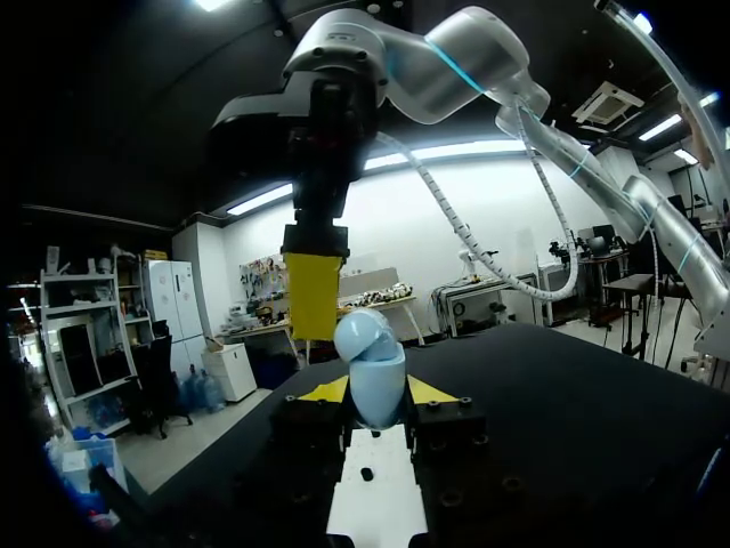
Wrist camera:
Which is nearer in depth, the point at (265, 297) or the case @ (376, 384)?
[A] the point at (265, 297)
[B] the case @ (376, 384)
B
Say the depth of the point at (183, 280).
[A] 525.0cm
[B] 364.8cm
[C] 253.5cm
C
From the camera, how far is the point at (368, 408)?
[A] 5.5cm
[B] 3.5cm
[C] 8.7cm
C
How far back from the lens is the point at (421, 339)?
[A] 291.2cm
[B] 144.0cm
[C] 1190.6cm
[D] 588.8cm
A
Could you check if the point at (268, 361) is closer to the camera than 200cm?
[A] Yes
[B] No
B
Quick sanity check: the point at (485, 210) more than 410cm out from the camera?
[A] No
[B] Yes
A
